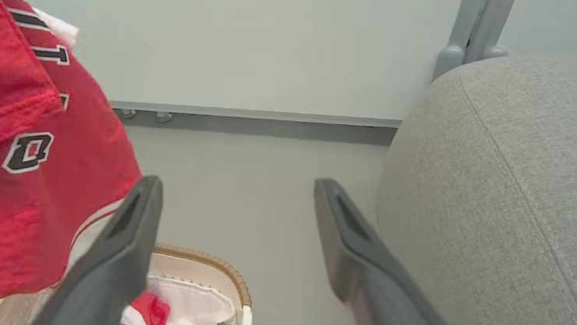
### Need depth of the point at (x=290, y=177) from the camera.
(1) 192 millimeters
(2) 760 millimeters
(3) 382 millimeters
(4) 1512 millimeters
(2)

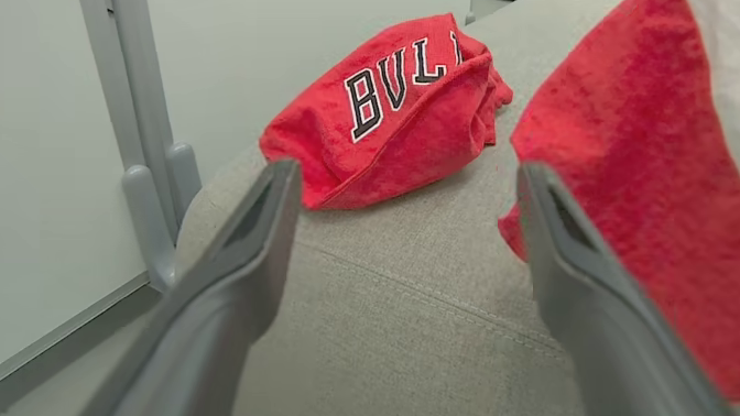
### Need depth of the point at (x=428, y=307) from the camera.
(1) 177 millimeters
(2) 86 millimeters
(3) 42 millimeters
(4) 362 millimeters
(4)

